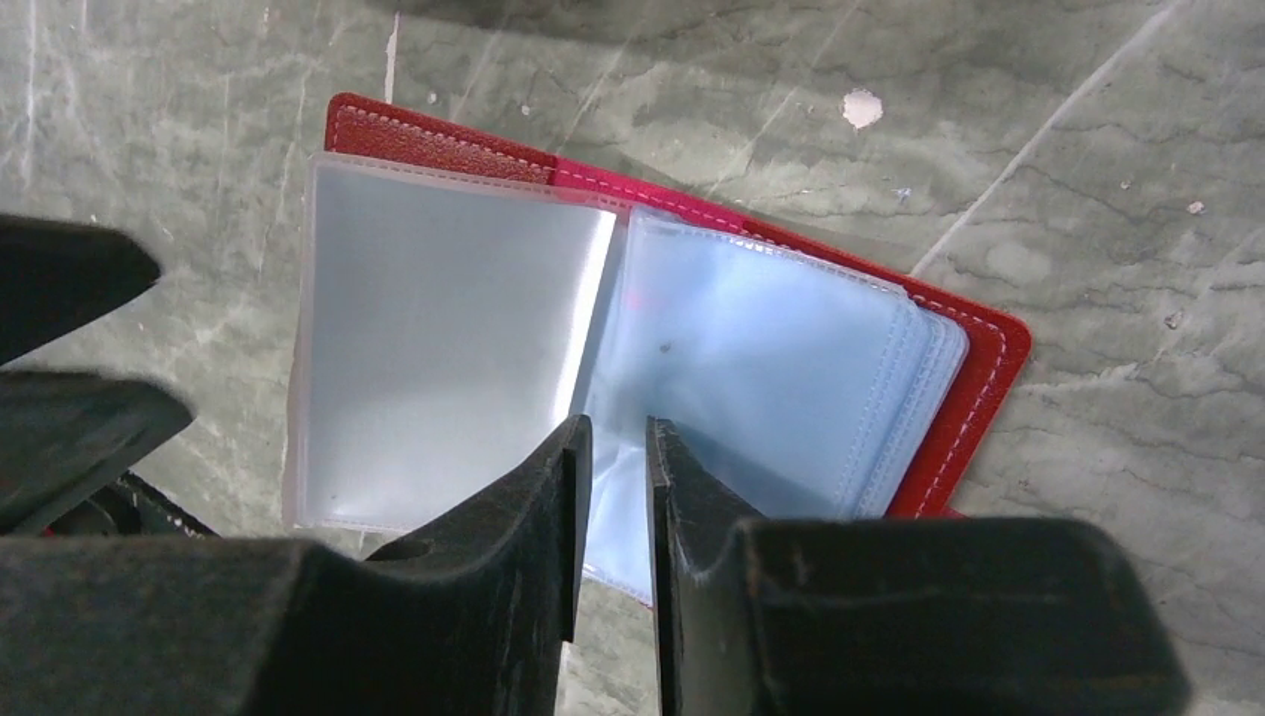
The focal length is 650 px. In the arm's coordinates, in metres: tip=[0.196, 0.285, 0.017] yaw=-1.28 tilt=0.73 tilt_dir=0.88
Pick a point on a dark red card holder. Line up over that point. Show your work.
Dark red card holder: at (375, 130)
Spot straight below the gripper: (628, 429)
Error right in the picture ≈ -0.077 m
Error up in the picture ≈ 0.069 m
Picture right, in the arm's axes = (cos(yaw), sin(yaw)) = (cos(-1.28), sin(-1.28)) = (0.287, -0.958)
Picture up, in the arm's axes = (-sin(yaw), cos(yaw)) = (0.958, 0.287)
Move = error right × picture right + error up × picture up = -0.077 × (0.287, -0.958) + 0.069 × (0.958, 0.287) = (0.044, 0.094) m
Target = tip + move = (0.196, 0.285) + (0.044, 0.094) = (0.240, 0.379) m
Distance to move = √(0.044² + 0.094²) = 0.104 m
Lined up to begin with (within 0.02 m)? 0.104 ≥ 0.02, so no
